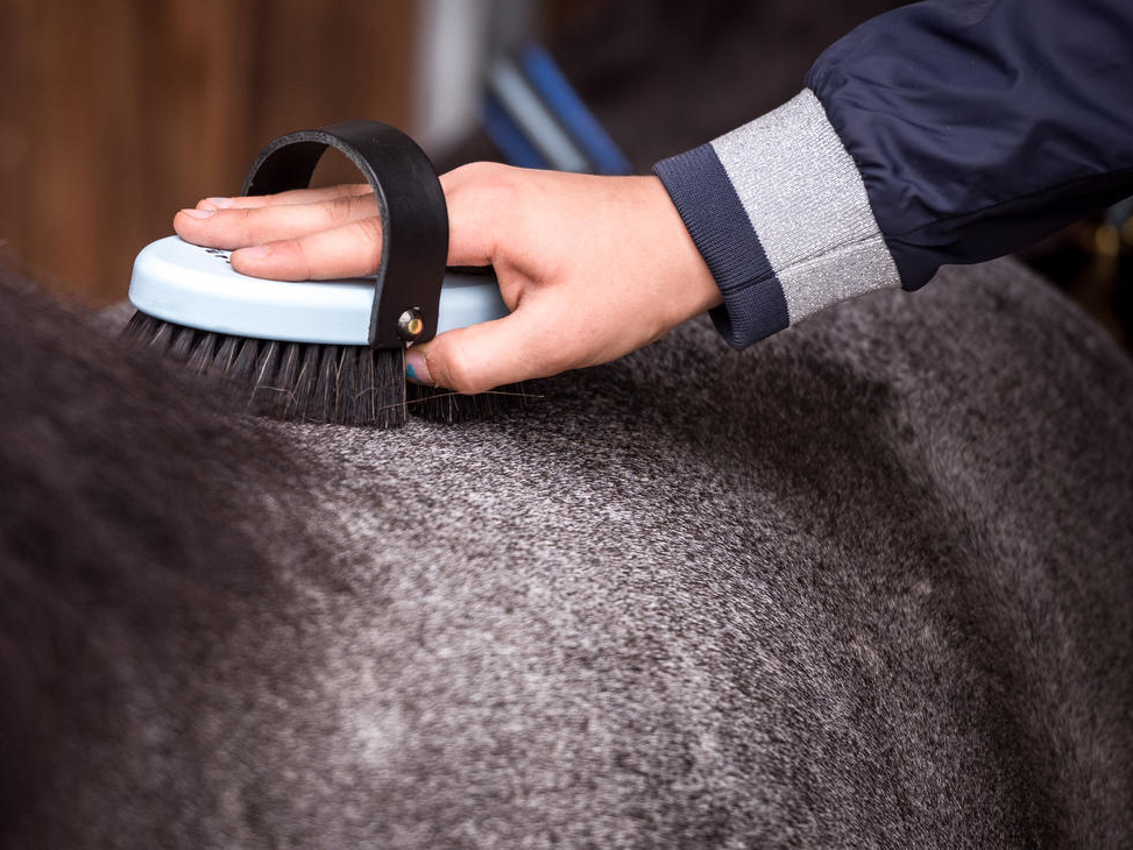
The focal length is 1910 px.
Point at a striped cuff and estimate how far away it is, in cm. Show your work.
Location: (780, 221)
Edge pixels: (744, 126), (815, 311)
Size in the image = sqrt((815 - 744)^2 + (311 - 126)^2) = 198 px
Physical size: about 6.3 cm
Distance from the camera = focal length * physical size / size in the image = 1910 * 6.3 / 198 = 60.8 cm
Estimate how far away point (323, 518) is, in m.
0.534
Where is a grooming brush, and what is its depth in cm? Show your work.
Location: (325, 318)
Edge pixels: (126, 330), (491, 276)
Size in the image = sqrt((491 - 126)^2 + (330 - 276)^2) = 369 px
Physical size: about 11.3 cm
Distance from the camera = focal length * physical size / size in the image = 1910 * 11.3 / 369 = 58.5 cm
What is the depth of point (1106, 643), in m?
0.775
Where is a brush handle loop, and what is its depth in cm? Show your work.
Location: (397, 215)
Edge pixels: (325, 126), (436, 332)
Size in the image = sqrt((436 - 325)^2 + (332 - 126)^2) = 234 px
Physical size: about 7.0 cm
Distance from the camera = focal length * physical size / size in the image = 1910 * 7.0 / 234 = 57.1 cm
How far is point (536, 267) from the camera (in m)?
0.583
